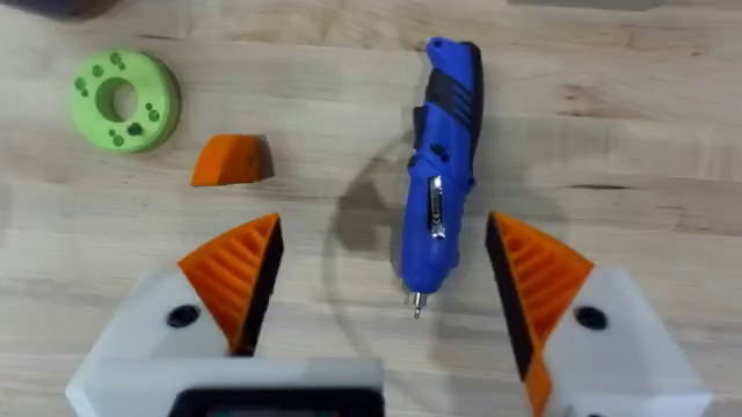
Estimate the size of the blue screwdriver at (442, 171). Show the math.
Real span ~ 19.7 cm
Edges: (431, 293), (454, 42)
Apparent span = sqrt((454 - 431)**2 + (293 - 42)**2) = 252 px
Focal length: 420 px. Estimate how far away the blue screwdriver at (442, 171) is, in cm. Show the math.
Distance from the camera = focal length * real span / apparent span = 420 * 19.7 / 252 = 32.8 cm
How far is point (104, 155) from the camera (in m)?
0.38
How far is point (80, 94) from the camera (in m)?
0.36
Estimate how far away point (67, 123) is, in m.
0.38
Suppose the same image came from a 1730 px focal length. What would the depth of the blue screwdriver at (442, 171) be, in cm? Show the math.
Distance from the camera = focal length * real span / apparent span = 1730 * 19.7 / 252 = 135.2 cm
